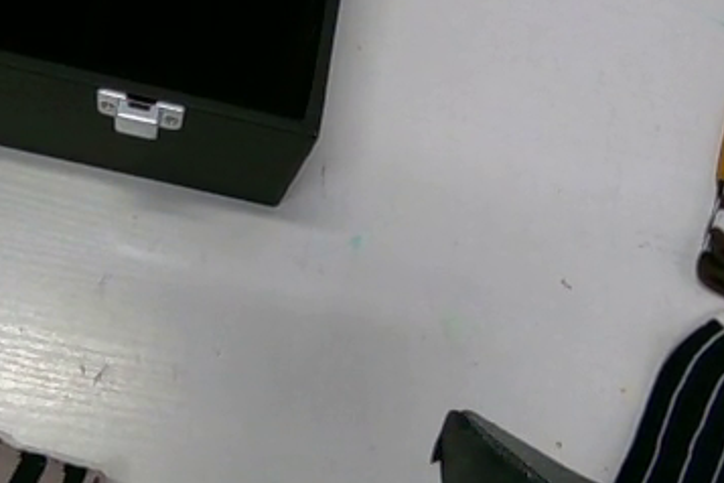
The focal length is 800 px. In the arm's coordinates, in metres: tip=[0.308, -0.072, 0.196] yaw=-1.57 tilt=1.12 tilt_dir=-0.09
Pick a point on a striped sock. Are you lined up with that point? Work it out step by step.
Striped sock: at (722, 455)
Spot straight below the gripper: (144, 473)
Offset right in the picture ≈ 0.265 m
Offset up in the picture ≈ 0.013 m
Picture right, in the arm's axes = (cos(yaw), sin(yaw)) = (cos(-1.57), sin(-1.57)) = (0.001, -1.000)
Picture up, in the arm's axes = (-sin(yaw), cos(yaw)) = (1.000, 0.001)
Move = offset right · picture right + offset up · picture up = 0.265 · (0.001, -1.000) + 0.013 · (1.000, 0.001) = (0.013, -0.265) m
New position = tip + move = (0.308, -0.072) + (0.013, -0.265) = (0.321, -0.337) m
Length of the move = √(0.013² + (-0.265)²) = 0.265 m
Lined up (within 0.02 m)? 0.265 ≥ 0.02, so no
